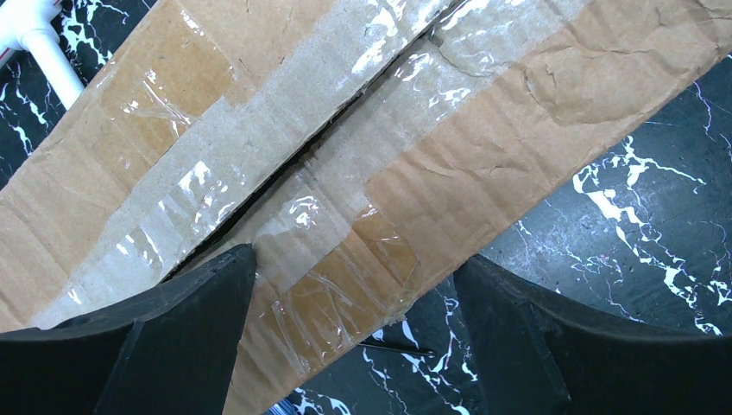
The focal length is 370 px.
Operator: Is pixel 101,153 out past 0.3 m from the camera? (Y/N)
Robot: N
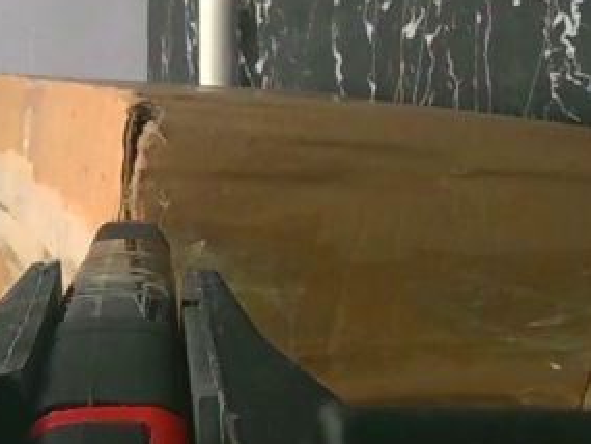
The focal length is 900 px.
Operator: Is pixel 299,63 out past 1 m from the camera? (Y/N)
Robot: N
